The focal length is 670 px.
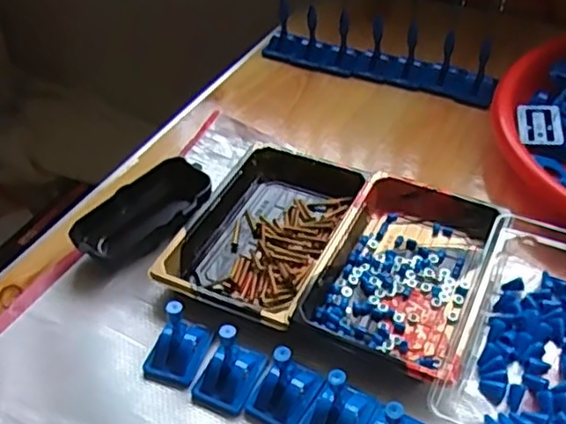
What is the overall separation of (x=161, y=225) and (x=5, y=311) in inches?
4.87

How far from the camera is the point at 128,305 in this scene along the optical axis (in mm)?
471

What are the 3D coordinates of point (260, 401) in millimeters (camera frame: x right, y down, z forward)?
(-13, 116, 407)

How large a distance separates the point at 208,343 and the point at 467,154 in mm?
286

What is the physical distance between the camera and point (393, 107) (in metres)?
0.63

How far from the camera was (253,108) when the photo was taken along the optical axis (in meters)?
0.64

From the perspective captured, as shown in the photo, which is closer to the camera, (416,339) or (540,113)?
(416,339)

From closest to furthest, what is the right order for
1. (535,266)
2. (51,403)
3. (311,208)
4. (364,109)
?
(51,403) → (535,266) → (311,208) → (364,109)

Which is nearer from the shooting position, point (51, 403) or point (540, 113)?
point (51, 403)

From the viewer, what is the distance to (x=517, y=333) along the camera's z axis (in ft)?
1.40

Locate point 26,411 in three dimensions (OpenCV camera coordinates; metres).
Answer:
(-0.159, 0.123, 0.416)

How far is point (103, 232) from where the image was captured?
508 mm

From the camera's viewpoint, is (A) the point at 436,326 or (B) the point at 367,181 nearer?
(A) the point at 436,326

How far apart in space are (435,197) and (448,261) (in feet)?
0.21

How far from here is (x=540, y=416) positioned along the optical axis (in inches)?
15.21

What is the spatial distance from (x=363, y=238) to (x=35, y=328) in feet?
0.79

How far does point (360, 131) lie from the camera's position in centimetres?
60.7

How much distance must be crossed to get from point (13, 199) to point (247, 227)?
807 millimetres

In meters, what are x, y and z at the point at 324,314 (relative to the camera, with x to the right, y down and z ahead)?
(0.028, 0.069, 0.446)

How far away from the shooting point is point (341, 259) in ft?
1.56

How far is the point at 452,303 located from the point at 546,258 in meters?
0.09

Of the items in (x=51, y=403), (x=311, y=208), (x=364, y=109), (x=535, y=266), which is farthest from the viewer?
(x=364, y=109)

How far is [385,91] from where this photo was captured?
654 millimetres
